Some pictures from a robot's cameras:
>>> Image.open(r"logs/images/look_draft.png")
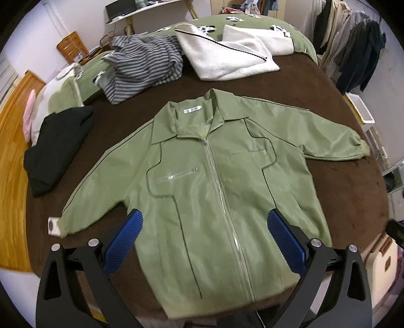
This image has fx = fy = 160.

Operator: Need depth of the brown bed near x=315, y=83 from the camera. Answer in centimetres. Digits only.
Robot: 50.1
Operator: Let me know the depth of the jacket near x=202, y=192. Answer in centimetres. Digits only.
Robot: 39.7
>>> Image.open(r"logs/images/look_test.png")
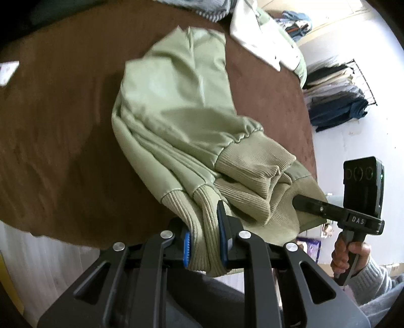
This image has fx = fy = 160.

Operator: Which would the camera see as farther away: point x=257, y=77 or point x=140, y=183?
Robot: point x=257, y=77
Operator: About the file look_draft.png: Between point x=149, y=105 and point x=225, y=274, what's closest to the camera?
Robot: point x=225, y=274
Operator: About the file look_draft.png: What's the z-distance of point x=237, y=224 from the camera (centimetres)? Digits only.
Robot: 35.1
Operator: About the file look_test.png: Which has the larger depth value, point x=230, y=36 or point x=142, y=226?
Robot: point x=230, y=36
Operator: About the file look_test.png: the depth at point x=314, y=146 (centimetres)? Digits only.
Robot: 144.9
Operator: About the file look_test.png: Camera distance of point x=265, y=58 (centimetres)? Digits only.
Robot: 60.9
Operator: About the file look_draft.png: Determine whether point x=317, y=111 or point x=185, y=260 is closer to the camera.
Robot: point x=185, y=260
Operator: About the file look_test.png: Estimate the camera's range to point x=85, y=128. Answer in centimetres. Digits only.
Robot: 21.1
